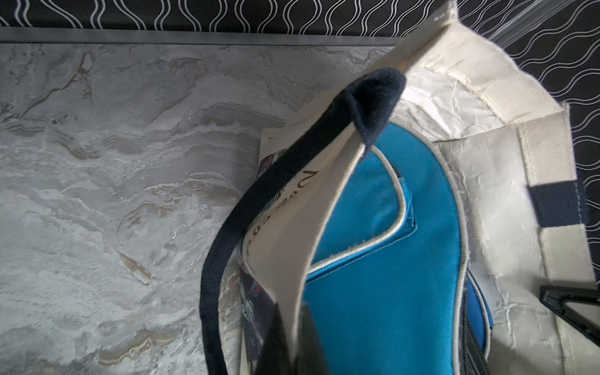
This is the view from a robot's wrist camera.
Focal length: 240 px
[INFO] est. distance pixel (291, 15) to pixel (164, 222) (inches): 14.8
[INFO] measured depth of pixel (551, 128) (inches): 8.5
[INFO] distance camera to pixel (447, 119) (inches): 8.5
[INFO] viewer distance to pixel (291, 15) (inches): 16.3
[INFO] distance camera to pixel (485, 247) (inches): 10.3
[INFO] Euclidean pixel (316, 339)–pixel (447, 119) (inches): 8.5
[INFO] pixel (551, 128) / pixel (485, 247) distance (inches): 4.8
